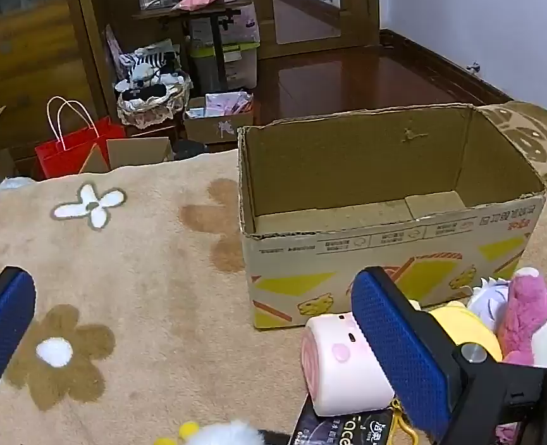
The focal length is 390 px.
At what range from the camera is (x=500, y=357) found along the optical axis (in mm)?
218

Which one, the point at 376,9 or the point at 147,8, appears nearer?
the point at 147,8

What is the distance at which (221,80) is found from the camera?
1.36 m

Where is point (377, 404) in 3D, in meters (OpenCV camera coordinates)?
(0.071, 0.117, 0.226)

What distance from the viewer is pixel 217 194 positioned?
448mm

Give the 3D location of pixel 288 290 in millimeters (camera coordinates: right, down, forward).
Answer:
(11, 49, 280)

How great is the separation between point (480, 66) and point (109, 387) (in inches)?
69.94

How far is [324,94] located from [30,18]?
1.25 metres

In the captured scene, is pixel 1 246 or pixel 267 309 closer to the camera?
pixel 267 309

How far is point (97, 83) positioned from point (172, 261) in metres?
1.11

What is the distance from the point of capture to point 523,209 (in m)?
0.25

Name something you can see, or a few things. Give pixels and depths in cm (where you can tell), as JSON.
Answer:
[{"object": "red bag", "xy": [73, 149], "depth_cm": 82.7}, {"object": "black tissue pack", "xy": [339, 437], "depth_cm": 22.9}, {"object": "pink-and-white plush", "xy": [535, 313]}, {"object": "pink pig roll", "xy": [339, 370], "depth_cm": 22.4}, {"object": "yellow plush", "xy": [462, 326], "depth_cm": 23.3}, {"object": "open cardboard box", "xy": [383, 240], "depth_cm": 25.1}]

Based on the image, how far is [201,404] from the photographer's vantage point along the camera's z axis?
0.27 metres

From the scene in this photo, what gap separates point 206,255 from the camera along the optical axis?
37.8 centimetres

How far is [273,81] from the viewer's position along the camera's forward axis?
178.5 cm

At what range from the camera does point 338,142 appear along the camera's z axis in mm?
361

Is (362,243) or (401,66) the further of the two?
(401,66)

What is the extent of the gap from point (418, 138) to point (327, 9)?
6.261ft
